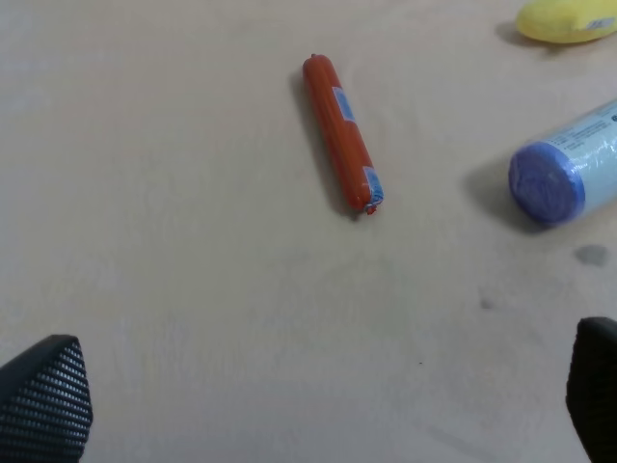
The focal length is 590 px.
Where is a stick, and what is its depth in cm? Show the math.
Location: (343, 131)
Opposite edges: (324, 141), (357, 128)
Size in pixels = √((357 - 324)² + (141 - 128)²) = 35 px
True size ≈ 2.8 cm
Distance = focal length × true size / size in pixels = 590 × 2.8 / 35 = 47.2 cm
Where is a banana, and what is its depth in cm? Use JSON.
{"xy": [568, 20], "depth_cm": 52.9}
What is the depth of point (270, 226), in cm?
43.3
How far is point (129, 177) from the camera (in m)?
0.456
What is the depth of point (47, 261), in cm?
41.1
